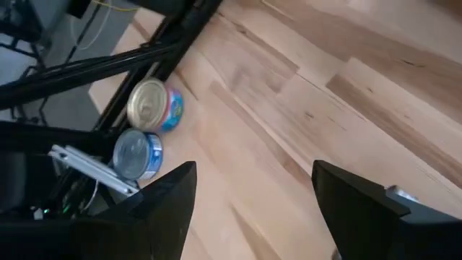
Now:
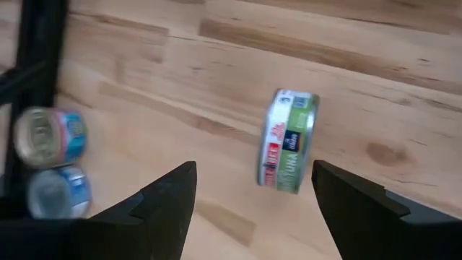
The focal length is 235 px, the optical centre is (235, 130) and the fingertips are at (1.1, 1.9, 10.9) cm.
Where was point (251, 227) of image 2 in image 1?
out of view
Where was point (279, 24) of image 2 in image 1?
[414, 116]
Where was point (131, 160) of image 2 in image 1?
[208, 159]
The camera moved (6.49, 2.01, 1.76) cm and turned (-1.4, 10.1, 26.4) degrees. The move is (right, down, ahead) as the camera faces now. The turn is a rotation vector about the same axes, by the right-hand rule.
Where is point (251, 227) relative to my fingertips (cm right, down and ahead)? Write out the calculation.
In image 1: out of view, so can't triangulate
Estimated depth ≈ 26.1 cm
Right of the camera = (x - centre x) · depth / focal length = (251 - 235) · 26.1 / 235 = 1.8 cm
Down from the camera = (y - centre y) · depth / focal length = (227 - 130) · 26.1 / 235 = 10.8 cm
Offset = (right, down, depth) - fingertips = (1.8, 10.8, 26.1) - (1.1, 1.9, 10.9) = (0.7, 8.9, 15.2) cm
Between the fingers? no
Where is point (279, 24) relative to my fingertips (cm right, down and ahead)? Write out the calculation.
In image 1: (414, 116)
Lens distortion: small
Without the rotation = (414, 116) rotated by (1.4, -10.1, -26.4) degrees = (335, 50)
Parallax in x = 335 - 279 = 56 px
Pixels from centre = 335 - 235 = 100 px
Depth = (focal length · move right - pixels from centre · move ahead) / parallax = (235 · 6.49 - 100 · 1.76) / 56 = (1525.15 - 176) / 56 = 1349.15 / 56 = 24.1 cm
Right of the camera = (x - centre x) · depth / focal length = (279 - 235) · 24.1 / 235 = 4.5 cm
Down from the camera = (y - centre y) · depth / focal length = (24 - 130) · 24.1 / 235 = -10.9 cm
Offset = (right, down, depth) - fingertips = (4.5, -10.9, 24.1) - (1.1, 1.9, 10.9) = (3.4, -12.8, 13.2) cm
Between the fingers? no
